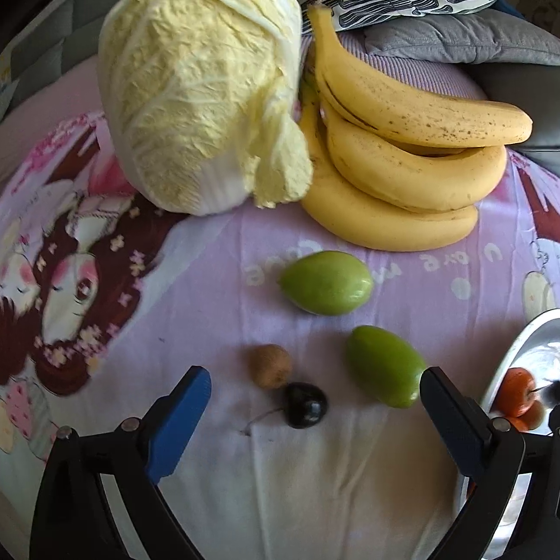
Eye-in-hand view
Straight-line distance, the small brown round fruit at column 270, row 365 to the dark cherry at column 306, row 405? A rough figure will do.
Answer: 0.03 meters
Does the small brown round fruit at column 270, row 365 stretch wider than 0.044 meters?
Answer: no
